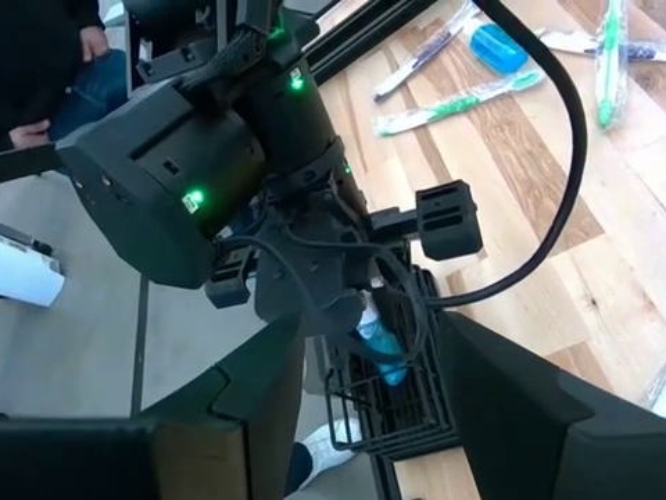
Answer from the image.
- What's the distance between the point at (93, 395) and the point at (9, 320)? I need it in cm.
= 130
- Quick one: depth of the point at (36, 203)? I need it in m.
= 3.39
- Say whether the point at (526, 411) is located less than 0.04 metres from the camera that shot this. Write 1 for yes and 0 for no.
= 0
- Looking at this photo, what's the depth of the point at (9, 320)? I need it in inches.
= 113
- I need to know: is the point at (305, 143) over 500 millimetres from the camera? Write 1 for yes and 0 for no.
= 0
